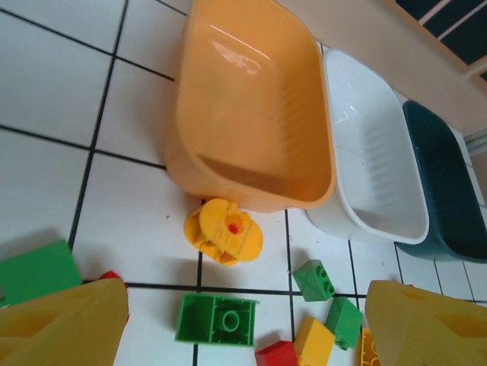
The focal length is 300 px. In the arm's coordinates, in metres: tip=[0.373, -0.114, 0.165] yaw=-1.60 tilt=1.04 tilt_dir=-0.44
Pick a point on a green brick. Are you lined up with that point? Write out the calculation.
Green brick: at (217, 320)
Going straight down, the gripper lands at: (120, 313)
Offset right in the image ~ 0.058 m
Offset up in the image ~ -0.004 m
Image right, in the arm's axes = (cos(yaw), sin(yaw)) = (cos(-1.60), sin(-1.60)) = (-0.029, -1.000)
Image up, in the arm's axes = (-sin(yaw), cos(yaw)) = (1.000, -0.029)
Move = offset right * image right + offset up * image up = 0.058 * (-0.029, -1.000) + (-0.004) * (1.000, -0.029) = (-0.006, -0.058) m
Goal = tip + move = (0.373, -0.114) + (-0.006, -0.058) = (0.367, -0.172) m
Distance to move = sqrt((-0.006)**2 + (-0.058)**2) = 0.058 m
Lined up (within 0.02 m)? 0.058 >= 0.02, so no
